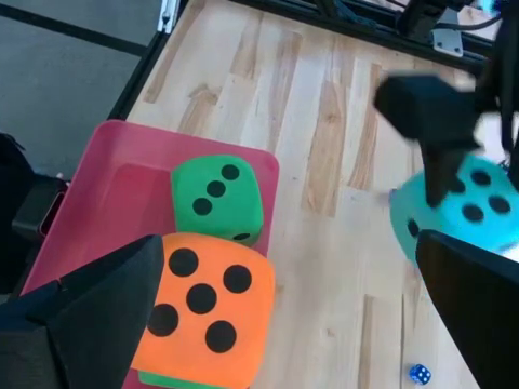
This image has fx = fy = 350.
Relative to the gripper's current aim, how far over and up or down is the small blue die located at (420, 372)?
A) left by 143 millimetres, up by 233 millimetres
B) left by 143 millimetres, down by 233 millimetres
C) right by 143 millimetres, up by 233 millimetres
D) right by 143 millimetres, down by 233 millimetres
D
Compute the distance along the gripper's forward axis from the finger tips to the small blue die located at (420, 372).
A) 106 millimetres
B) 167 millimetres
C) 262 millimetres
B
What move in the plane perpendicular to the gripper's axis makes the tool tip face the orange die located at (200, 347) head-on?
A) left by 45 millimetres, down by 86 millimetres
B) right by 45 millimetres, up by 86 millimetres
C) right by 45 millimetres, down by 86 millimetres
D) left by 45 millimetres, up by 86 millimetres
A
How far in front of the end effector tip, along its axis, is the teal die located at (481, 215)?
A) 150 millimetres
B) 325 millimetres
A
gripper to the green die located at (215, 189): go left or go right?
A) right
B) left
B
